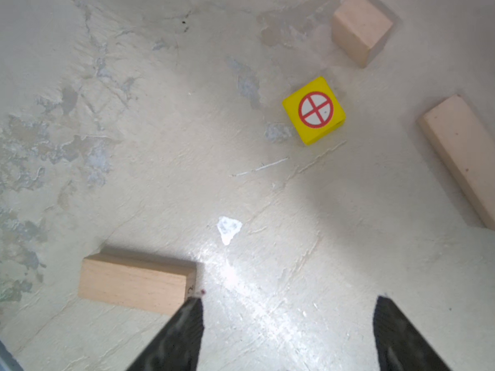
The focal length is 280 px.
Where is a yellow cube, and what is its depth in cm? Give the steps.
Pixel: (314, 111)
Edges: (301, 88), (327, 133)
Span in pixels = √((327 - 301)² + (133 - 88)²) = 52 px
Actual span ≈ 3.0 cm
Distance from the camera = focal length · actual span / span in pixels = 280 · 3.0 / 52 = 16.2 cm
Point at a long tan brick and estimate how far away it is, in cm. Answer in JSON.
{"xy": [476, 163], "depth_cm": 16.0}
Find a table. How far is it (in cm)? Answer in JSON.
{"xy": [66, 41], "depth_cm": 21.8}
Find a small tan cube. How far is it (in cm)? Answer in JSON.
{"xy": [361, 27], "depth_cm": 15.9}
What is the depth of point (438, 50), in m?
0.181
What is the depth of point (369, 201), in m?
0.181
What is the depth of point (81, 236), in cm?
20.6
